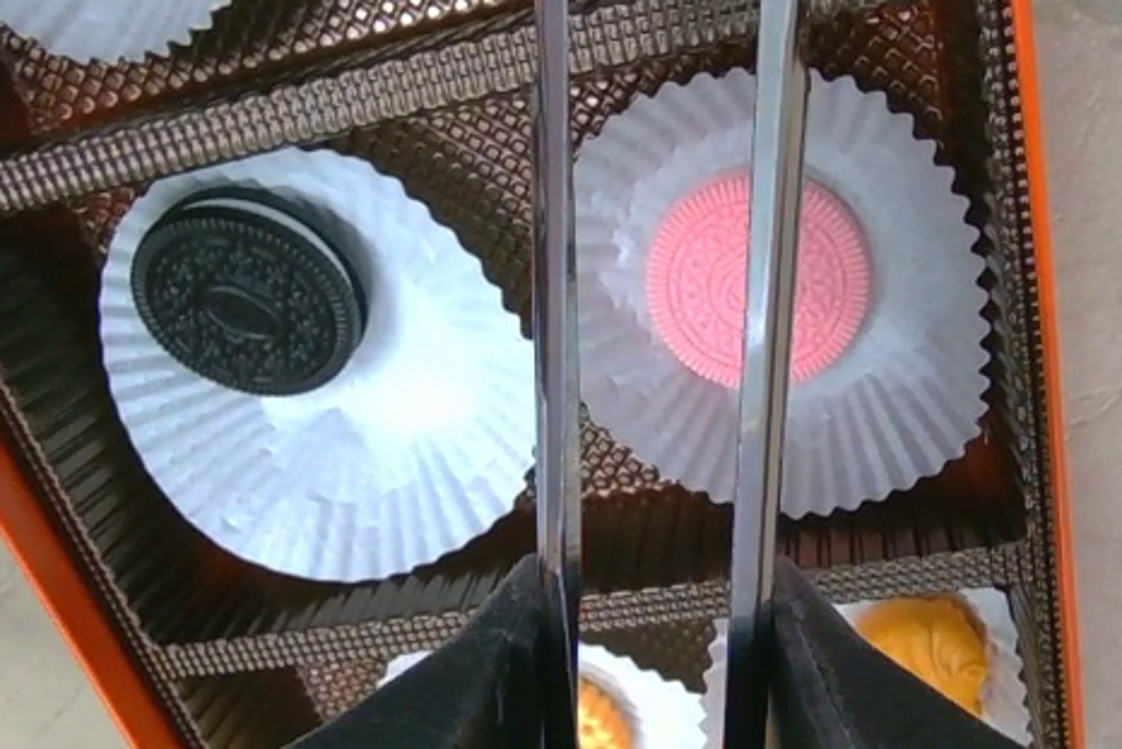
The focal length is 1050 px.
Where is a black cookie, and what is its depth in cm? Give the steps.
Pixel: (249, 295)
Edges: (167, 213), (330, 376)
Apparent size = sqrt((330 - 167)**2 + (376 - 213)**2) = 231 px
True size ~ 4.4 cm
Depth = focal length * true size / apparent size = 1050 * 4.4 / 231 = 20.0 cm
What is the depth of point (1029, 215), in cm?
15.9
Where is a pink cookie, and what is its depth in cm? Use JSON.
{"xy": [697, 270], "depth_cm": 20.6}
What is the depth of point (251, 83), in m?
0.20
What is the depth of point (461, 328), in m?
0.22
